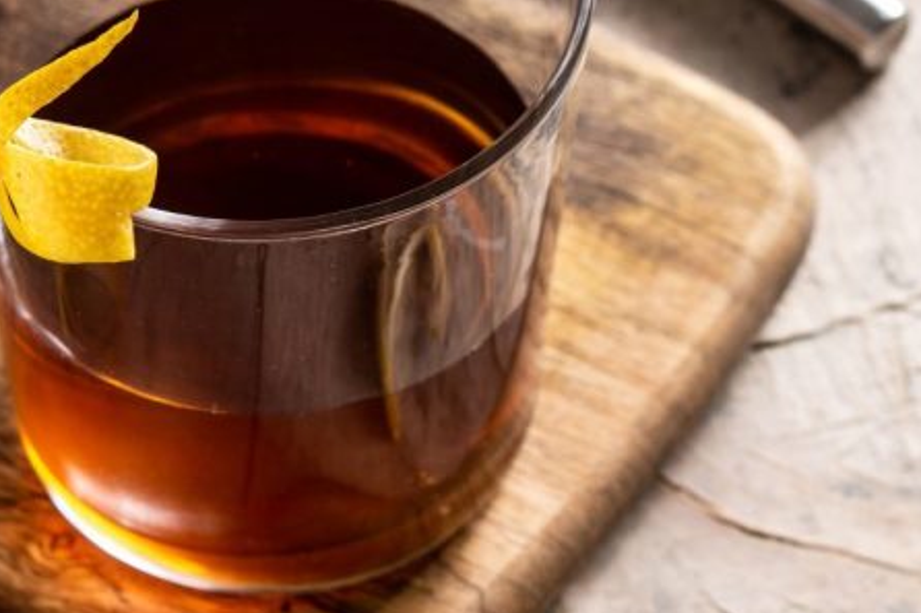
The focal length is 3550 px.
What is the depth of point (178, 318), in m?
0.466
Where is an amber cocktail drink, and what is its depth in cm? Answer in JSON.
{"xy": [283, 195], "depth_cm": 50.1}
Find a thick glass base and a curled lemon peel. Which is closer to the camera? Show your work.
Thick glass base: pixel (296, 562), depth ≈ 51.1 cm
Curled lemon peel: pixel (69, 166), depth ≈ 44.1 cm
Comparison: 44.1 < 51.1
Answer: curled lemon peel
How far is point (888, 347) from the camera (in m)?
0.567
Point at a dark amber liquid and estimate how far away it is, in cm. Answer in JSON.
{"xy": [279, 157], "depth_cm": 50.6}
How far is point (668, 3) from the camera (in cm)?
61.1
